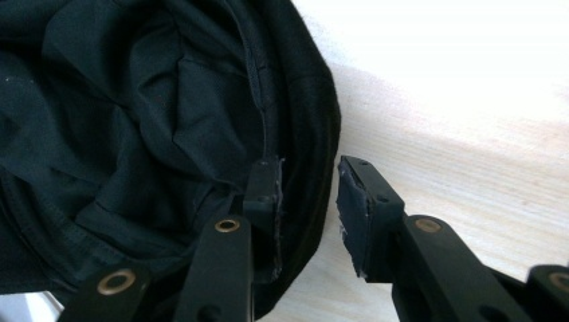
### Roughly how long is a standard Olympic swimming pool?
An Olympic swimming pool is 50 metres long.

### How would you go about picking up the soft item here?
Pinch a folded edge and lift gently.

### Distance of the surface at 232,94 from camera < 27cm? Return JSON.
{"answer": true}

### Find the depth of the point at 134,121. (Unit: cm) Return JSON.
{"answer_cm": 16.7}

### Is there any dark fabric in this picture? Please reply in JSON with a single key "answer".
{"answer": "yes"}

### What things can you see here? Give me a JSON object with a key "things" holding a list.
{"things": ["dark cloth item", "black gripper fingers", "pale wood-grained surface"]}

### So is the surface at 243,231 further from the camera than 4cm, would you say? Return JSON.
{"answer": true}

